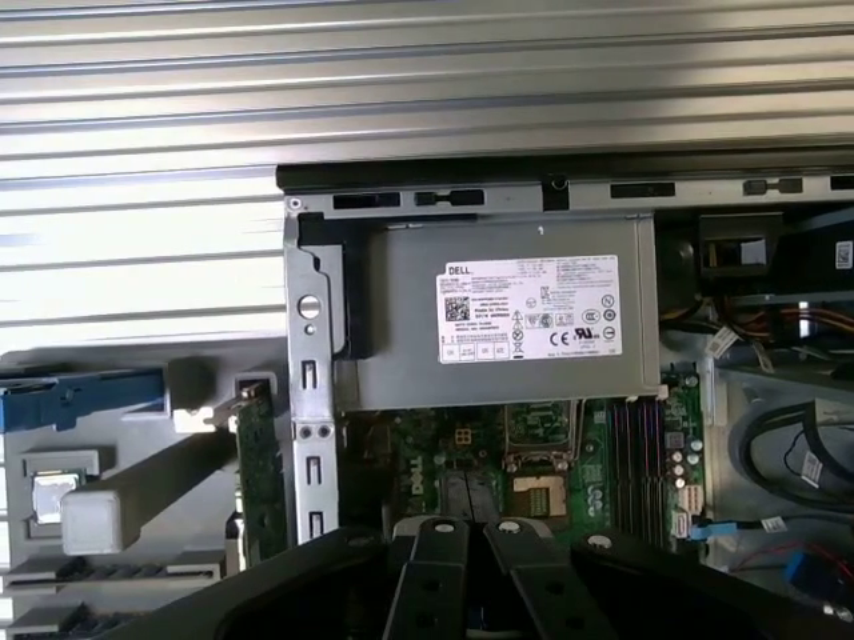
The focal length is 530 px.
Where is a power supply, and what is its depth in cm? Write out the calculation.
Location: (506, 322)
Edges: (372, 315), (656, 300)
Span in the image = sqrt((656 - 372)^2 + (315 - 300)^2) = 284 px
Real span ≈ 12.1 cm
Distance = focal length * real span / span in the image = 530 * 12.1 / 284 = 22.6 cm
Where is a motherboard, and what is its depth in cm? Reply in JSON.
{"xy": [439, 455], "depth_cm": 35.9}
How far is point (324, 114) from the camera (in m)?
0.37
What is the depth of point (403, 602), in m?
0.08
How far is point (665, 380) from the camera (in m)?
0.36
